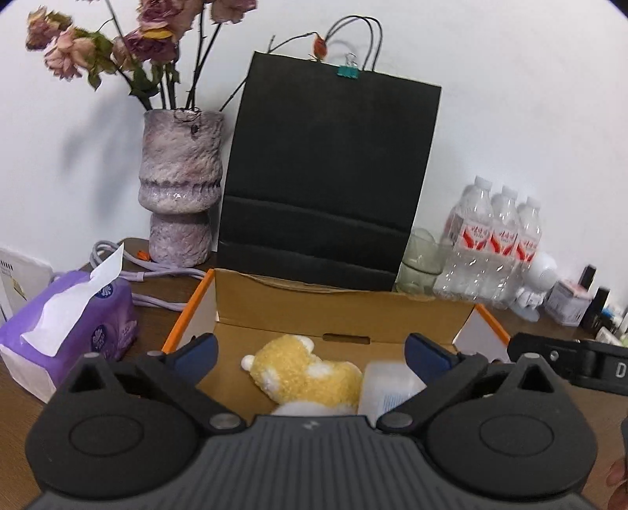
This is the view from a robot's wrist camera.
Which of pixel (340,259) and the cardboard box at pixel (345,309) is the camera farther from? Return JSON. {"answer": "pixel (340,259)"}
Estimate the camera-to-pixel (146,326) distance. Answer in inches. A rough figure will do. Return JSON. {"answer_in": 11}
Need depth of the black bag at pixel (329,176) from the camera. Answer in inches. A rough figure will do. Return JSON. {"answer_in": 14}
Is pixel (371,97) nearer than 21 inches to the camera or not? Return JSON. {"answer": true}
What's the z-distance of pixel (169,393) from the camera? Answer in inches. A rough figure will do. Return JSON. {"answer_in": 3}
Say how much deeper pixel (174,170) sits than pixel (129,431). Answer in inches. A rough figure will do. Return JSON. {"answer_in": 12}
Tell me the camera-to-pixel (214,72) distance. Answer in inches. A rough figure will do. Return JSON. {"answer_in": 15}
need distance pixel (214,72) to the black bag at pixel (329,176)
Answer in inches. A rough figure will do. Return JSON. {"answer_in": 11}
